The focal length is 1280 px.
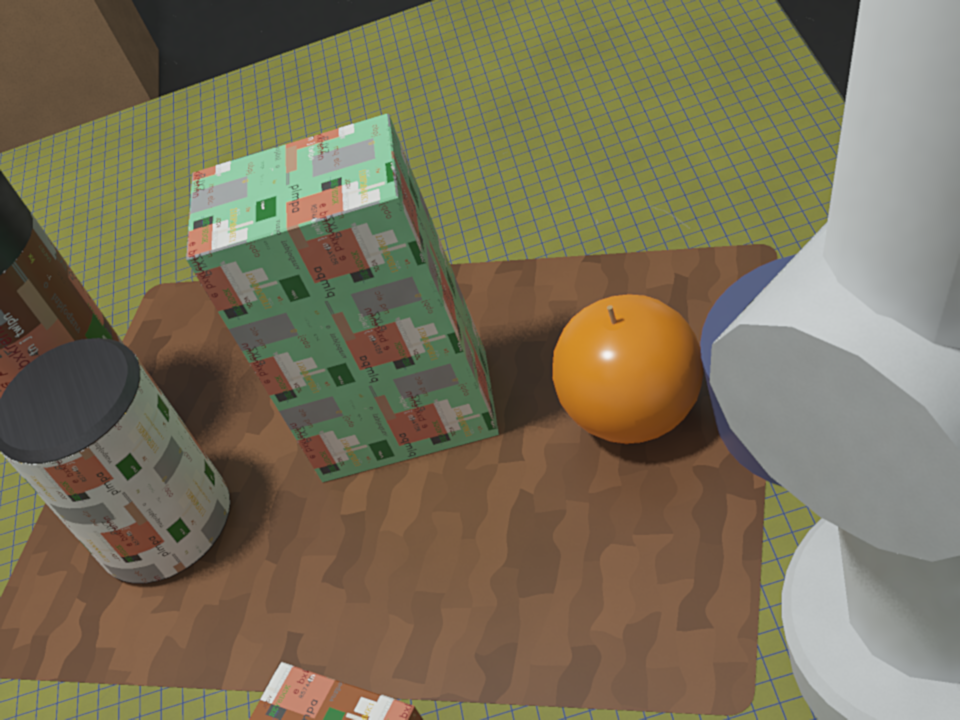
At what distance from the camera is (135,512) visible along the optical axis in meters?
0.601

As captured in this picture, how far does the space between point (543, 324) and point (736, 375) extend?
0.317 m

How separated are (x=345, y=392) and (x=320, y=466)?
0.056 m

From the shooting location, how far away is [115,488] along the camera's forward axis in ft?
1.927

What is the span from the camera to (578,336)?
590 mm

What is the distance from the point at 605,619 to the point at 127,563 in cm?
23.7

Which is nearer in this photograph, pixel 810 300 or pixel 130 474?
pixel 810 300

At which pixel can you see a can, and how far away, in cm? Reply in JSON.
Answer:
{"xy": [113, 460], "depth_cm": 57.8}

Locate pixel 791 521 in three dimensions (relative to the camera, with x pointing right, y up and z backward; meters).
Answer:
(0.138, -0.072, -0.567)

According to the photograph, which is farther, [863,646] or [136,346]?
[136,346]

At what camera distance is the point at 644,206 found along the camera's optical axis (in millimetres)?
729

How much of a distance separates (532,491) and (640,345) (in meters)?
0.094

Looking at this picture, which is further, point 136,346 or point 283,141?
point 283,141

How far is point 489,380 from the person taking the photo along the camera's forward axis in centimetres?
67.0

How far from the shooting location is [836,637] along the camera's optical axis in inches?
19.20

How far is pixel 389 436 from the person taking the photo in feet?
2.089

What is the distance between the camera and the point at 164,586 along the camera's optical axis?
2.101 feet

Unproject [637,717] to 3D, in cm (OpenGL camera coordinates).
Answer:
(6.5, -14.7, -52.6)
